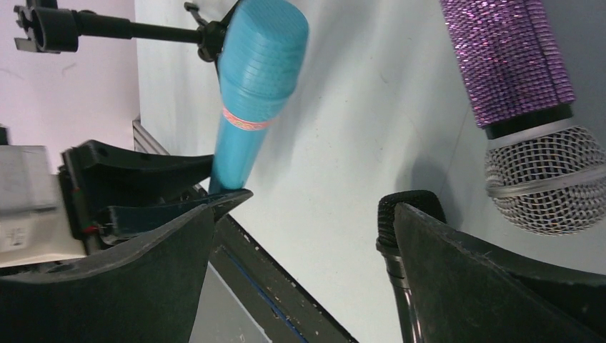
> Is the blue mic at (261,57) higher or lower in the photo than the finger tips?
Higher
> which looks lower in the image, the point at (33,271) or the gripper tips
The point at (33,271)
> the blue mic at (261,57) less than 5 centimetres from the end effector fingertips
No
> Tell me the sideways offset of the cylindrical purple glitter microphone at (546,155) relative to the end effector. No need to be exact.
Right 10 centimetres
